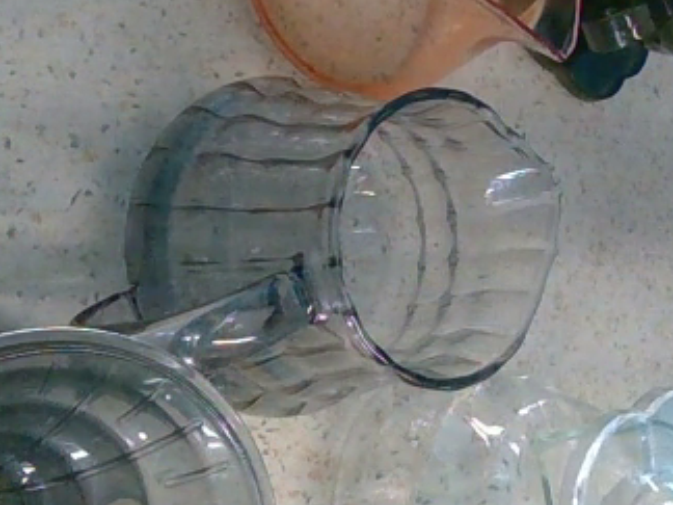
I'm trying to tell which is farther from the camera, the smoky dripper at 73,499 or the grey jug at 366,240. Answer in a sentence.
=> It's the grey jug.
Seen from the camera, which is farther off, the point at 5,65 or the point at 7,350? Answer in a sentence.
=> I'd go with the point at 5,65.
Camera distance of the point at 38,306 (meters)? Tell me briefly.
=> Approximately 0.239 m.
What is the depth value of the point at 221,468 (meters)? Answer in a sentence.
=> It's roughly 0.189 m from the lens.
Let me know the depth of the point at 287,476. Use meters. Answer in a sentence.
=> It's about 0.289 m away.
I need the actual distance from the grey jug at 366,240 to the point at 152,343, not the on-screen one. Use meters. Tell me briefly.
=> About 0.142 m apart.
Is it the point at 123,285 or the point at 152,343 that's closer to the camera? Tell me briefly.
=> Looks like the point at 152,343.
